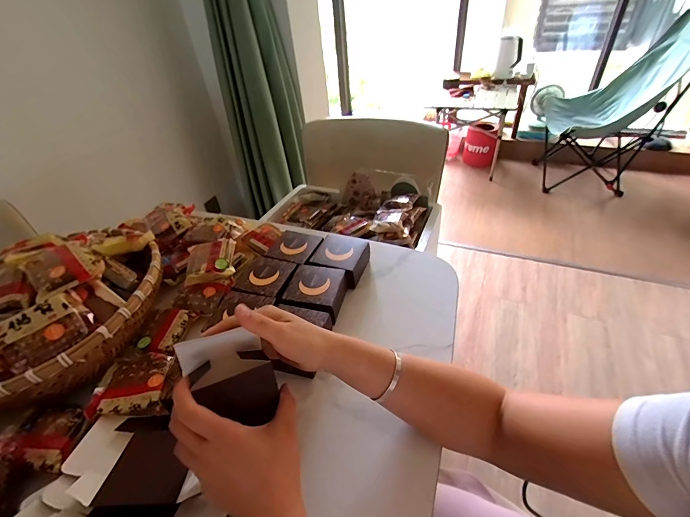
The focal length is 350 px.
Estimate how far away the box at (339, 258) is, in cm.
64.3
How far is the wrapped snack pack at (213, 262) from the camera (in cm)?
62.7
